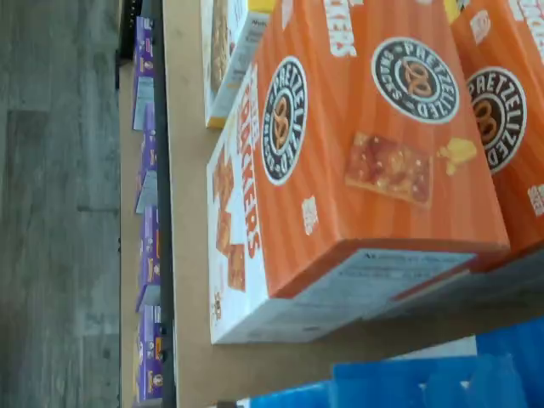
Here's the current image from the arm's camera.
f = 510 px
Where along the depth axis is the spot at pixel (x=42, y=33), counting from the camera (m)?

1.231 m

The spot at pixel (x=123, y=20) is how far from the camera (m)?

1.099 m

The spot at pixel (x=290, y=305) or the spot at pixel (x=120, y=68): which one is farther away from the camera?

the spot at pixel (x=120, y=68)

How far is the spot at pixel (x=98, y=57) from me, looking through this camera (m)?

1.255 m

